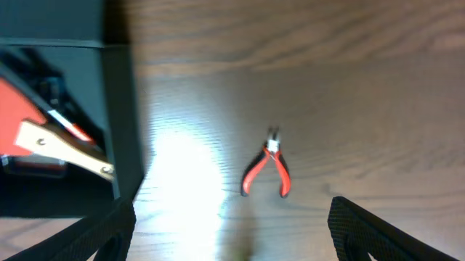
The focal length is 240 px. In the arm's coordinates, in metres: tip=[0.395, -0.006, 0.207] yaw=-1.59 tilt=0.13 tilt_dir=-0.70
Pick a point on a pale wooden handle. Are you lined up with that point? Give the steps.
Pale wooden handle: at (36, 138)
Going straight down, the gripper lands at: (217, 101)
Error right in the picture ≈ -0.205 m
Error up in the picture ≈ -0.034 m
Picture right, in the arm's axes = (cos(yaw), sin(yaw)) = (cos(-1.59), sin(-1.59)) = (-0.019, -1.000)
Picture up, in the arm's axes = (-sin(yaw), cos(yaw)) = (1.000, -0.019)
Move = error right · picture right + error up · picture up = -0.205 · (-0.019, -1.000) + (-0.034) · (1.000, -0.019) = (-0.030, 0.206) m
Target = tip + move = (0.395, -0.006) + (-0.030, 0.206) = (0.365, 0.200) m
Length of the move = √((-0.030)² + 0.206²) = 0.208 m
Lined up (within 0.02 m)? 0.208 ≥ 0.02, so no
